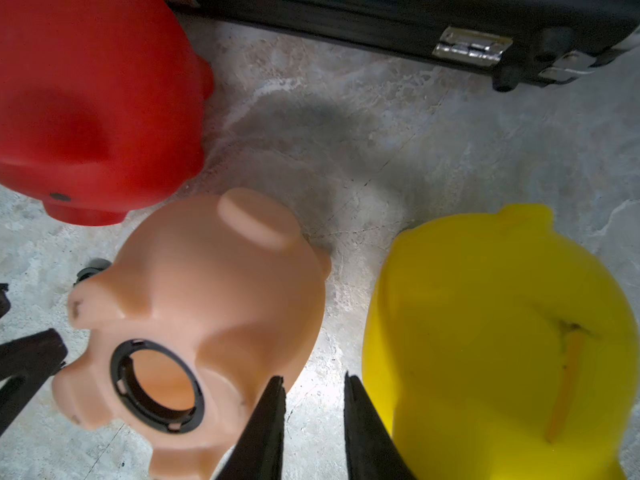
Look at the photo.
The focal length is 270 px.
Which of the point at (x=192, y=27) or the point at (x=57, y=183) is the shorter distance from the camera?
The point at (x=57, y=183)
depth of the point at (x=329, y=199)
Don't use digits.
Eighteen centimetres
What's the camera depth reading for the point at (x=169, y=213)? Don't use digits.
Eleven centimetres
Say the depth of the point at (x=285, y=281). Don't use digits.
Eleven centimetres
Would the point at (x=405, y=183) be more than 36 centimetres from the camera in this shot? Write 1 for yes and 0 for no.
0
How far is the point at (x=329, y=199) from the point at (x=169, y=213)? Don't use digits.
Ten centimetres
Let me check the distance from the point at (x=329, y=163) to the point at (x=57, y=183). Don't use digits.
Fourteen centimetres
